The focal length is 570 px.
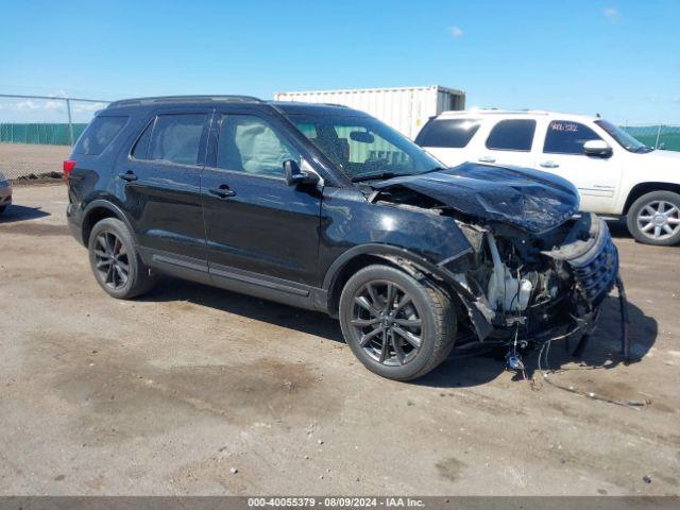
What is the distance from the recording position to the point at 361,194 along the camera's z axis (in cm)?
401

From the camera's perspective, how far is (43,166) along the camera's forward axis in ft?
69.5

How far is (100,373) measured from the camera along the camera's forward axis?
161 inches

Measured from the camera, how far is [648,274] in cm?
688

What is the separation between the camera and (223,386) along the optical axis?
3922 mm

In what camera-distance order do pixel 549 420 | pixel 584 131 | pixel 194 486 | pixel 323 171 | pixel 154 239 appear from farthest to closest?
pixel 584 131 → pixel 154 239 → pixel 323 171 → pixel 549 420 → pixel 194 486

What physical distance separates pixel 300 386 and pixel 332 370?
1.09 ft

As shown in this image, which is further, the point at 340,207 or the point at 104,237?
the point at 104,237

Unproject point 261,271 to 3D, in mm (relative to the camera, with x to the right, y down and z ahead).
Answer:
(-617, 130, 4523)

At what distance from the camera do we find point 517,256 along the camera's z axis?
3.97m

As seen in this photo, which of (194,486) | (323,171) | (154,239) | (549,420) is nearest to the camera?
(194,486)

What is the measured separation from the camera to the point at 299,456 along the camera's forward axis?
10.2ft

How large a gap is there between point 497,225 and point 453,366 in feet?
3.80

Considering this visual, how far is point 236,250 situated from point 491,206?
2053 millimetres

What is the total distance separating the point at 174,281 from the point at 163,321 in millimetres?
1363

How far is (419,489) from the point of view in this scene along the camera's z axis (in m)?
2.85

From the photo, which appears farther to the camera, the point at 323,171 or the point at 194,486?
the point at 323,171

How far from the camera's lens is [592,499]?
9.09ft

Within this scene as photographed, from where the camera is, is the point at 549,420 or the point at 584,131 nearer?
the point at 549,420

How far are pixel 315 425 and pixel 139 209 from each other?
2896 mm

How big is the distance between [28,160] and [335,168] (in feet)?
80.4

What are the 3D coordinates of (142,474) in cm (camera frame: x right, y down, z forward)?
(-101, 113, 295)

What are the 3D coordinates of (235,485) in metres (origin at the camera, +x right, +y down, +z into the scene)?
(-0.53, 1.15, 2.87)
